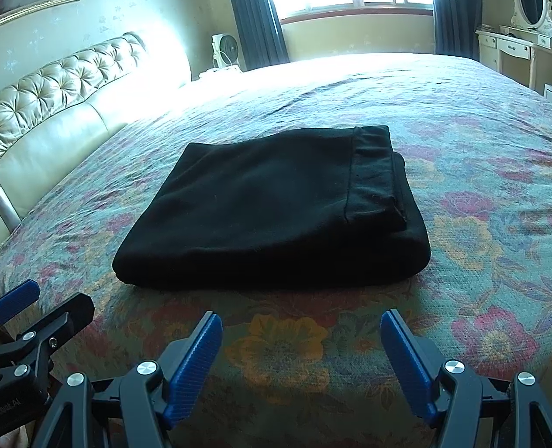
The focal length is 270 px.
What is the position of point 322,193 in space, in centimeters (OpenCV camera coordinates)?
(4.1, -2.7, 23.4)

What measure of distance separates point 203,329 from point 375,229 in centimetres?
14.0

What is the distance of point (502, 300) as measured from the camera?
0.148 meters

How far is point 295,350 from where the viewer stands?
0.174 metres

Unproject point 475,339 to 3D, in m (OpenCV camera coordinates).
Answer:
(0.140, 0.080, 0.137)

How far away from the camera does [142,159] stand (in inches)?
25.13

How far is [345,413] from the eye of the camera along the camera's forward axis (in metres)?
0.132

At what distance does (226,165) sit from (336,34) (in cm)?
313.2

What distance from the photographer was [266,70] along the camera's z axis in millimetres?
1366

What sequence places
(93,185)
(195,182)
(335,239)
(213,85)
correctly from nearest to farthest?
(335,239)
(195,182)
(93,185)
(213,85)

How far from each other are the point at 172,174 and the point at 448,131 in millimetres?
450

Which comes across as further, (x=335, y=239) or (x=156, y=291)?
(x=156, y=291)

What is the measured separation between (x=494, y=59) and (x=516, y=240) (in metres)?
2.842

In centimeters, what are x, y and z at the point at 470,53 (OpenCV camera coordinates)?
(203.9, -196.8, 190.0)

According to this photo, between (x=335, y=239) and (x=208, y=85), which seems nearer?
(x=335, y=239)

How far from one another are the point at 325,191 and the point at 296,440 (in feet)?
0.657

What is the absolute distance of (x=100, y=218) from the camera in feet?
1.457

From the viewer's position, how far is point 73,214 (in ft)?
1.715

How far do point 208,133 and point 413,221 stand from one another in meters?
0.554

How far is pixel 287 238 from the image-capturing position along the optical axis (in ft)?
0.655

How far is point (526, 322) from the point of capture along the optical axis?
12.6 cm

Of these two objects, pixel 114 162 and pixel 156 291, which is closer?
pixel 156 291

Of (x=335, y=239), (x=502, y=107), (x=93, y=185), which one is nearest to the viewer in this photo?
(x=335, y=239)
